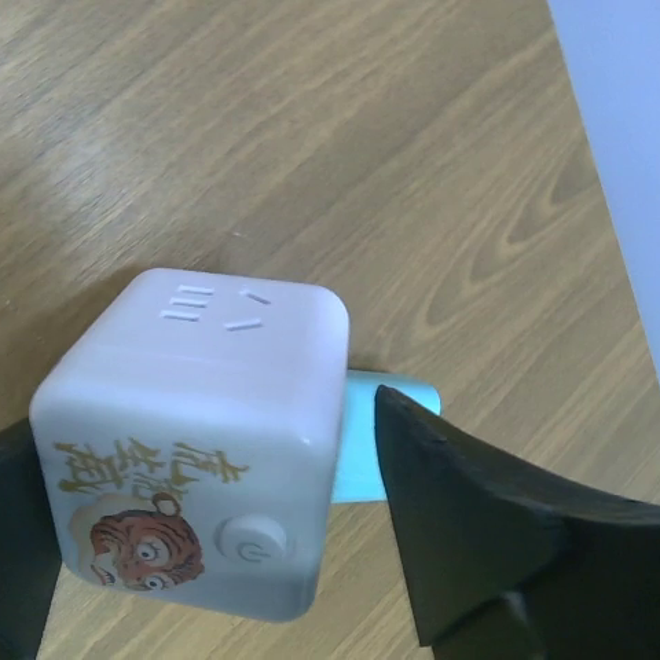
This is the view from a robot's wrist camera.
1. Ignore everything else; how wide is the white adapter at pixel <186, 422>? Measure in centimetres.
5.5 centimetres
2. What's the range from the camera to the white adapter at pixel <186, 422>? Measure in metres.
0.093 metres
